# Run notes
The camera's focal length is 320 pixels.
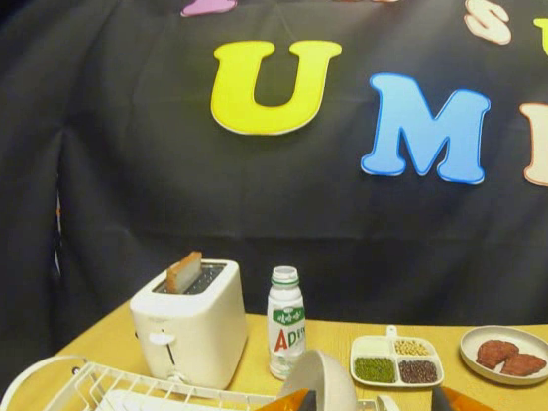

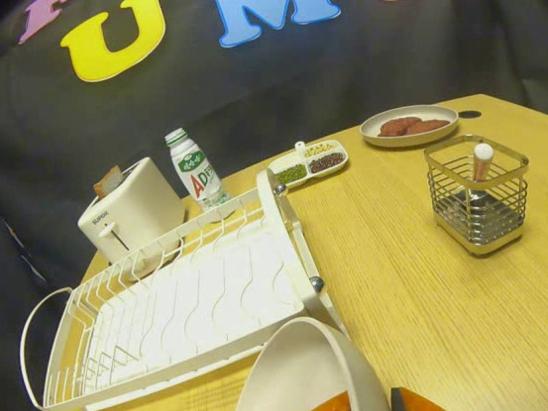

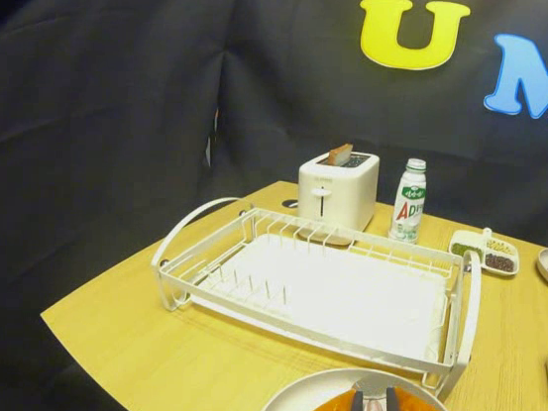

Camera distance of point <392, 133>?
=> approximately 89.5 cm
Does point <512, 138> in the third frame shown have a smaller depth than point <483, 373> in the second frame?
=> no
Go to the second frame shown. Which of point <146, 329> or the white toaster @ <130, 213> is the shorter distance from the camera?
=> point <146, 329>
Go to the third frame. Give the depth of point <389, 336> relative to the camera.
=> approximately 35.1 cm
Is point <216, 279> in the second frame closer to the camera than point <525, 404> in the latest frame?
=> no
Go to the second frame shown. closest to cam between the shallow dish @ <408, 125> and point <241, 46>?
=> the shallow dish @ <408, 125>
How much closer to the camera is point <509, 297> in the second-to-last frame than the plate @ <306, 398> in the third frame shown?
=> 5.4 cm
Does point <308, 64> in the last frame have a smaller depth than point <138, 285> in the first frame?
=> no
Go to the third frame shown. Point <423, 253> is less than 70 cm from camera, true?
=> yes
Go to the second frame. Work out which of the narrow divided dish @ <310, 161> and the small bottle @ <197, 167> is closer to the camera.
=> the small bottle
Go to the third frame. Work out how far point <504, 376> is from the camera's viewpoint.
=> approximately 26.0 cm
